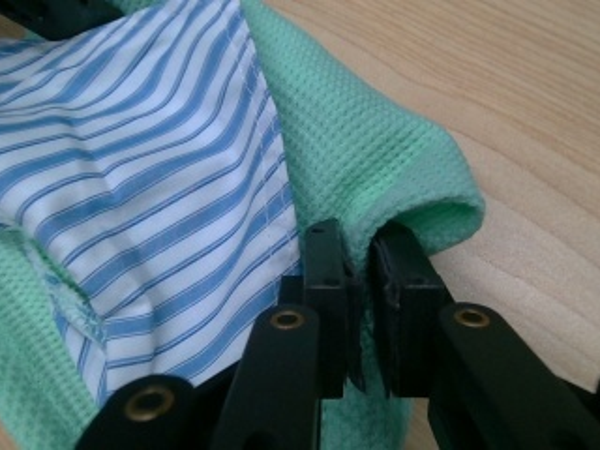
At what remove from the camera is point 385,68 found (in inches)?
5.54

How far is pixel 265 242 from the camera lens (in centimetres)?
9.9

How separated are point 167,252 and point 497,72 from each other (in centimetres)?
12.1

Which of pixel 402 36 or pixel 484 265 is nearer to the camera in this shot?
pixel 484 265

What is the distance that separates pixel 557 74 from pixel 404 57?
0.171 feet

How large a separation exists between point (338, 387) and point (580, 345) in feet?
0.250

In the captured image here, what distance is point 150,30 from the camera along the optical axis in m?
0.134

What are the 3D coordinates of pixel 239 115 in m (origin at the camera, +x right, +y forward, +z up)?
(-0.017, 0.118, 0.031)

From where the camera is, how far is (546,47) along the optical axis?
0.136 m

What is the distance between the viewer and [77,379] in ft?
0.312

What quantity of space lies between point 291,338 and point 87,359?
0.058 m

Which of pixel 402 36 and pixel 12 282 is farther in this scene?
pixel 402 36

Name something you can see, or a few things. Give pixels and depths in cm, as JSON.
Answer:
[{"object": "green cloth", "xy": [366, 141], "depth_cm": 9.7}, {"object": "striped cloth", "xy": [122, 160], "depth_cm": 12.1}]

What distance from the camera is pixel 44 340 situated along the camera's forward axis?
98mm

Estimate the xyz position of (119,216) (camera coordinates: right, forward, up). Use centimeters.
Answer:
(-4.7, 10.9, 0.2)

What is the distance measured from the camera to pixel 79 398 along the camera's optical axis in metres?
0.094

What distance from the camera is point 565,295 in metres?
0.111
